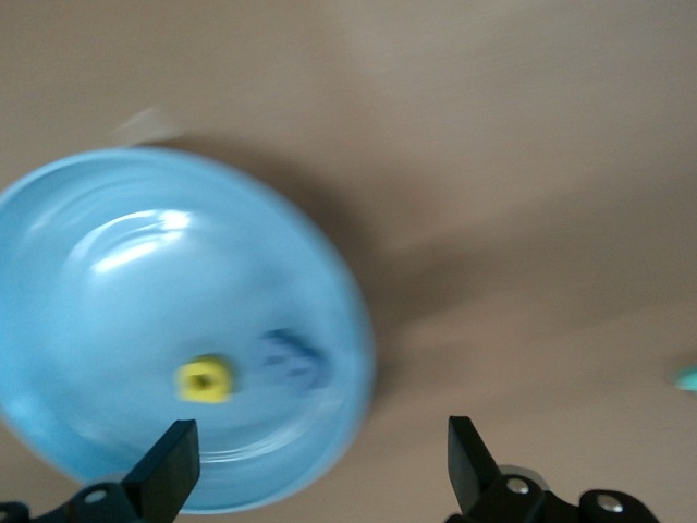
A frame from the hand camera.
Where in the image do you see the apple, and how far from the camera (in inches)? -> not in frame
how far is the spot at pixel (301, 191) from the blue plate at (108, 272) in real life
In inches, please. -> 4.2 inches
